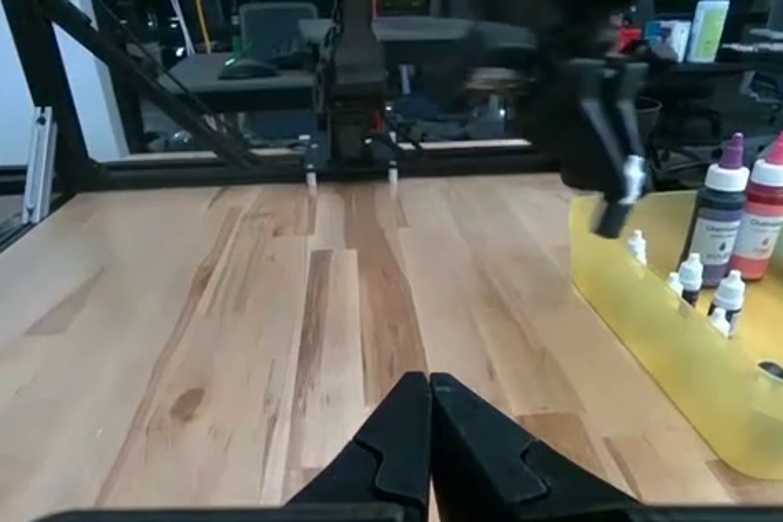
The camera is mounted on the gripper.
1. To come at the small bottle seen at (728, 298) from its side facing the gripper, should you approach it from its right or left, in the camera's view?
left
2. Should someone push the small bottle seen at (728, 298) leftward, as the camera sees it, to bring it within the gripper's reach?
yes
